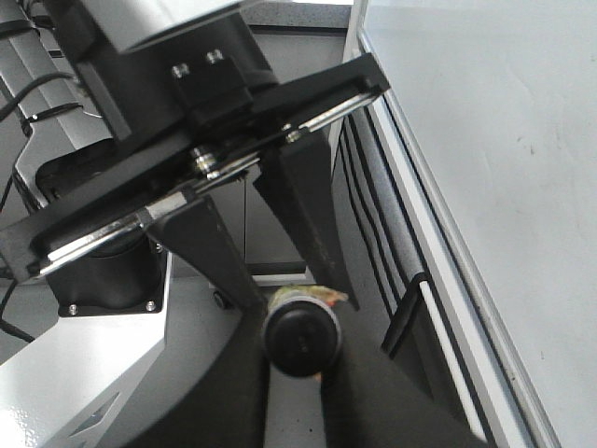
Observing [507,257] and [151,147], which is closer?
[151,147]

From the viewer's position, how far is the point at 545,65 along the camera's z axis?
0.30 metres

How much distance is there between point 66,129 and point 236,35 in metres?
0.24

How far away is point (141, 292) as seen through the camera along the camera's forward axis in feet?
1.39

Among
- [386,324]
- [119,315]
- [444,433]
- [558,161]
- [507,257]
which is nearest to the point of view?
[444,433]

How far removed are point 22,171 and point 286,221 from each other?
239 mm

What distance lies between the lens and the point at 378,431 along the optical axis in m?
0.06

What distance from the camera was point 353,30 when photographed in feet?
2.42

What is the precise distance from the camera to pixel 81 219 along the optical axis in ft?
0.50

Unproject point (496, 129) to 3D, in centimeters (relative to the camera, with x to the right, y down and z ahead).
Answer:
(15.0, -6.6, 35.6)

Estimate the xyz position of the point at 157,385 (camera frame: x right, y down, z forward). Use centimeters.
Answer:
(-36.0, 42.5, 114.1)

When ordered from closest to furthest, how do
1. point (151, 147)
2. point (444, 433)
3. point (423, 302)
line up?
point (444, 433)
point (151, 147)
point (423, 302)

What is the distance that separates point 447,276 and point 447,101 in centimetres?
16.9

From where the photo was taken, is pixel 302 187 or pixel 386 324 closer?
pixel 302 187

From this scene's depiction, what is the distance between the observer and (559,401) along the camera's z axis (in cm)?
29.4

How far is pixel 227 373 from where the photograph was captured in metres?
0.08

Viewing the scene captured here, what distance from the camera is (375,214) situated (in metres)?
0.66

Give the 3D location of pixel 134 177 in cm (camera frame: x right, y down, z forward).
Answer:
(-5.4, -1.2, 14.7)

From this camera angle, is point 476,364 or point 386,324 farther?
point 386,324

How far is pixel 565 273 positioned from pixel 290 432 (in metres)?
0.95

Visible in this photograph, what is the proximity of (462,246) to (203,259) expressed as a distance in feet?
1.03

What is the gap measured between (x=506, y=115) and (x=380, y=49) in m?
0.33

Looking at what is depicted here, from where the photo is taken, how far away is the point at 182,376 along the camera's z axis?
1.16m
